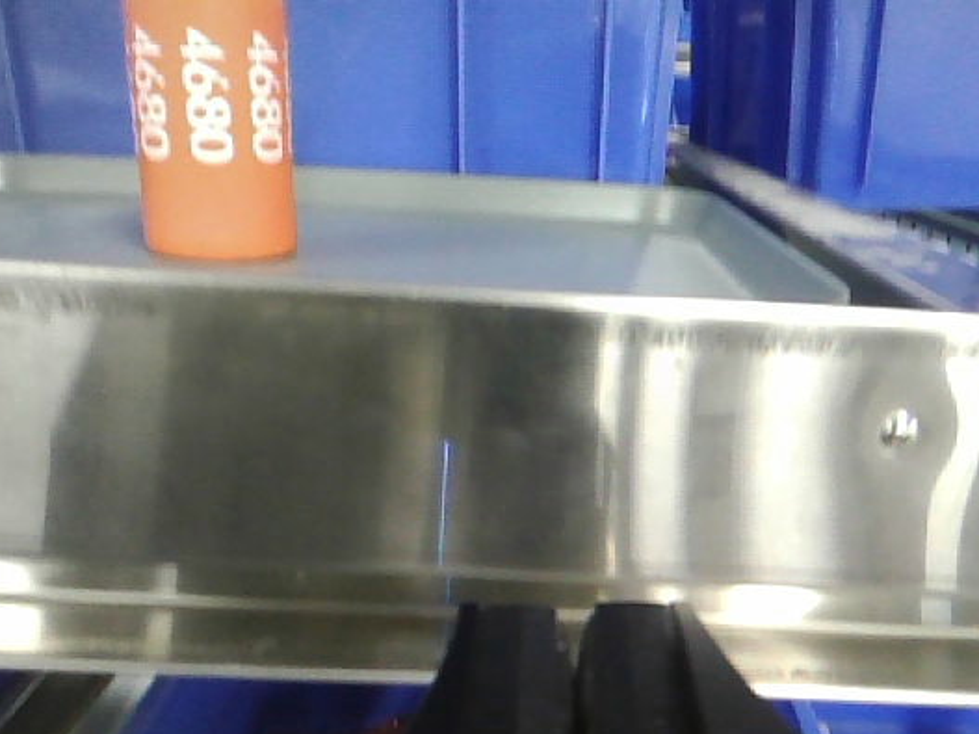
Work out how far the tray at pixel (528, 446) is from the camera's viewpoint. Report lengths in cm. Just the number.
21.1
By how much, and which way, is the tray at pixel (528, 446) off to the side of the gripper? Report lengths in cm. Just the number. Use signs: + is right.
-0.7
